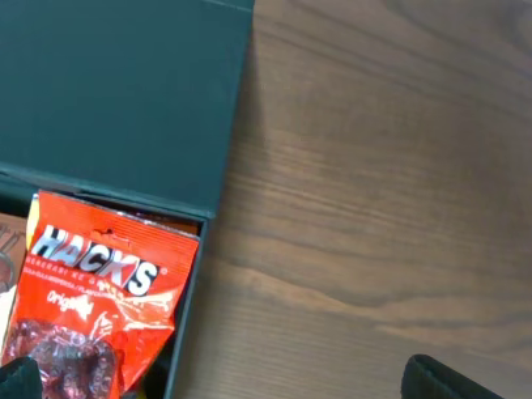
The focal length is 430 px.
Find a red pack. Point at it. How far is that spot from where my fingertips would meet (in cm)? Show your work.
Where the fingertips would meet: pixel (214, 389), depth ≈ 9.5 cm
Red pack: pixel (107, 262), depth ≈ 24.8 cm
Ahead = object depth - fingertip depth = 24.8 - 9.5 = 15.3 cm
Right of the fingertips ≈ -6.3 cm
Down from the fingertips ≈ -1.8 cm
Total distance = √(ahead² + right² + down²) = √(15.3² + (-6.3)² + (-1.8)²) = 16.6 cm
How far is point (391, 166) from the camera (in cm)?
33.4
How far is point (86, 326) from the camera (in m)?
0.25
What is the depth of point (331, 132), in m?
0.33
